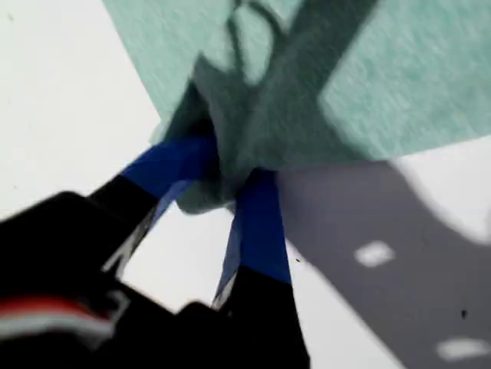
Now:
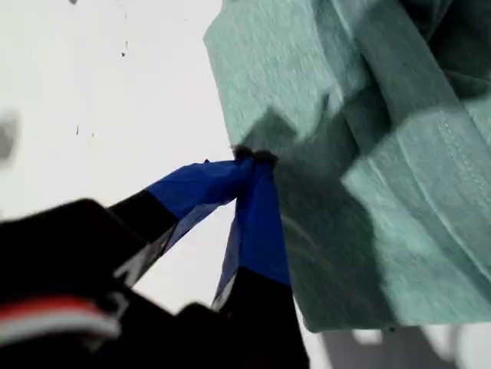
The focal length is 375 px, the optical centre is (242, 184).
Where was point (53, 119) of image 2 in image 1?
out of view
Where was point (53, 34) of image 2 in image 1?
out of view
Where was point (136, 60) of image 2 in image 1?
out of view
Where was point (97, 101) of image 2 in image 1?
out of view
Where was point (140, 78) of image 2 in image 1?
out of view
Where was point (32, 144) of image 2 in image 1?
out of view
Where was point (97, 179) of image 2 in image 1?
out of view
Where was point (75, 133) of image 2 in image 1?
out of view
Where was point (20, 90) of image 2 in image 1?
out of view
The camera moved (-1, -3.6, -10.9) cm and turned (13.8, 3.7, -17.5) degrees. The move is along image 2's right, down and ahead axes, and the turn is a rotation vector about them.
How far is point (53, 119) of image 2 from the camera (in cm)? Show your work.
Same point in image 1: out of view, so can't triangulate
Depth ≈ 32.9 cm
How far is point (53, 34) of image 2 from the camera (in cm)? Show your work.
Same point in image 1: out of view, so can't triangulate
Depth ≈ 31.8 cm
